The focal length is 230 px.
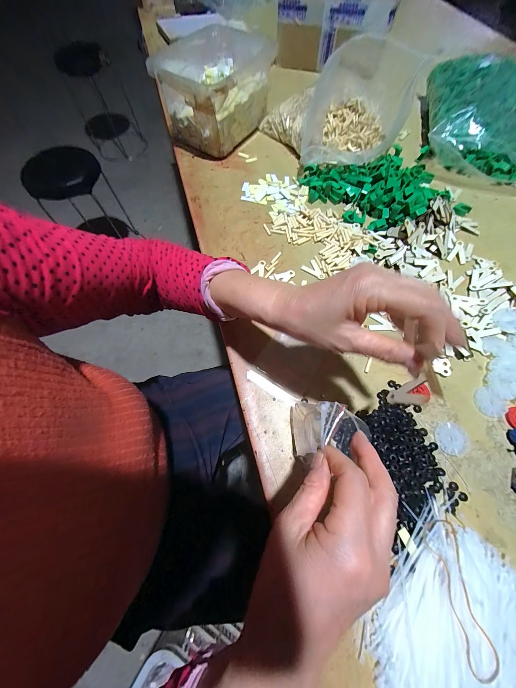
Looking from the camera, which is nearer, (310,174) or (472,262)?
(472,262)

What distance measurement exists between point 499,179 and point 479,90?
0.179 meters

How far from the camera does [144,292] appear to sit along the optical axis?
0.288m

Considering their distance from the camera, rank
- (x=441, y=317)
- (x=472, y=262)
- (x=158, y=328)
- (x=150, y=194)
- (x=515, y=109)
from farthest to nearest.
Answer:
(x=150, y=194), (x=158, y=328), (x=515, y=109), (x=472, y=262), (x=441, y=317)

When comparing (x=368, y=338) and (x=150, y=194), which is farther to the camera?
(x=150, y=194)

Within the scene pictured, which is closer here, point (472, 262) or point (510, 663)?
point (510, 663)

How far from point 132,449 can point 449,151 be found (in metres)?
0.754

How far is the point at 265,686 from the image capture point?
0.405ft

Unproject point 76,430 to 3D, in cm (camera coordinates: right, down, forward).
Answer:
(-16.1, 7.7, 20.3)

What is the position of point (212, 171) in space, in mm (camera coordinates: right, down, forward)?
(-100, -381, 508)

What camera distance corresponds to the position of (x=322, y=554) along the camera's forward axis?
0.430 ft

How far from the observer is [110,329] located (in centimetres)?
106.2

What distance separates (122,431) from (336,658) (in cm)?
30.0

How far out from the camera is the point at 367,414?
1.003ft

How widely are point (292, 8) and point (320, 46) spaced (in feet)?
0.355

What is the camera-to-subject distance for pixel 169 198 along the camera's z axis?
5.171 ft

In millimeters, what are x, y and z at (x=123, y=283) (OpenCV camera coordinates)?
(-149, -67, 256)

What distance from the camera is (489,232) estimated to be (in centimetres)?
43.6

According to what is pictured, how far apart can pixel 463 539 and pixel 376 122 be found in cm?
74.7

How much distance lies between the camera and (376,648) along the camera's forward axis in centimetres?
21.7

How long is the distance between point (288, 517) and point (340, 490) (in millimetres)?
41

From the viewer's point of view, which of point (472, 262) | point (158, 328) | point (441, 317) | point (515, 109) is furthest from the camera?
point (158, 328)

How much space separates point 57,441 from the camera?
186 millimetres
